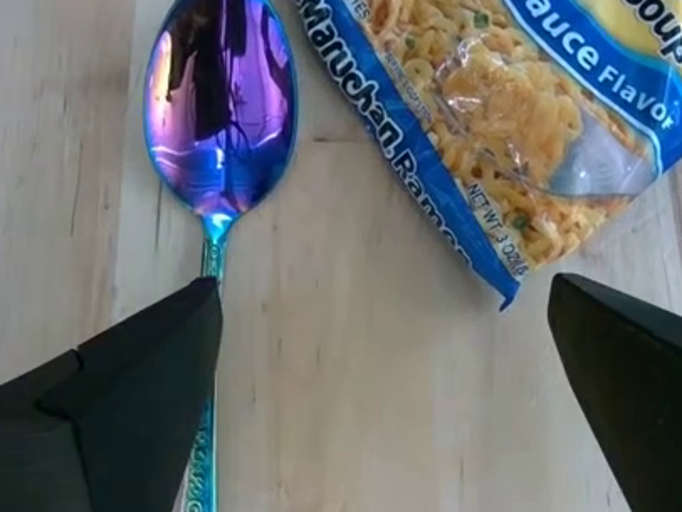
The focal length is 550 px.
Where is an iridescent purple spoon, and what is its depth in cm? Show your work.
Position in the image: (222, 104)
Edge pixels: (145, 125), (296, 125)
Apparent size = 296 - 145 = 151 px
Real size ≈ 4.2 cm
Depth = focal length * real size / apparent size = 550 * 4.2 / 151 = 15.3 cm
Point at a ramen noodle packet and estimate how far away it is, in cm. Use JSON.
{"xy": [513, 37], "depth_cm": 15.2}
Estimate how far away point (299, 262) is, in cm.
16.2
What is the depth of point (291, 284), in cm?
16.1
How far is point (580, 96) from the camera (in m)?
0.149
